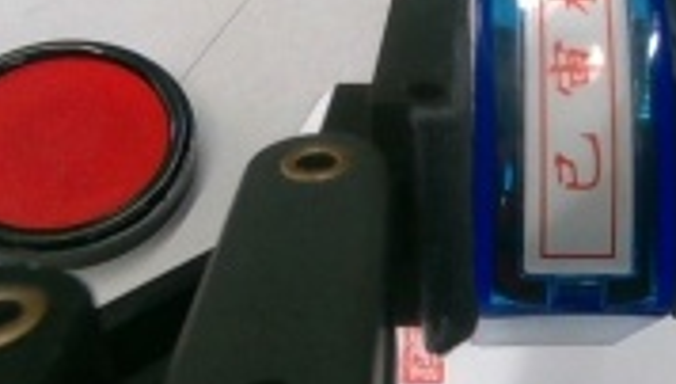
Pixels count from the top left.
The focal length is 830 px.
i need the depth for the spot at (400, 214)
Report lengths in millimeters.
89 mm
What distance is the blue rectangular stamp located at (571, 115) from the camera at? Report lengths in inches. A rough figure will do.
4 in
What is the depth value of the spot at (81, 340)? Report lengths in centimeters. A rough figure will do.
7 cm
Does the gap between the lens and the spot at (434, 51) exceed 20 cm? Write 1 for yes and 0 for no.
0
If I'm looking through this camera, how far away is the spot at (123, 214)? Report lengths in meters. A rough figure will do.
0.23 m
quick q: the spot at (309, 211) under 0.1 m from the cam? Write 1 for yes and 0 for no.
1
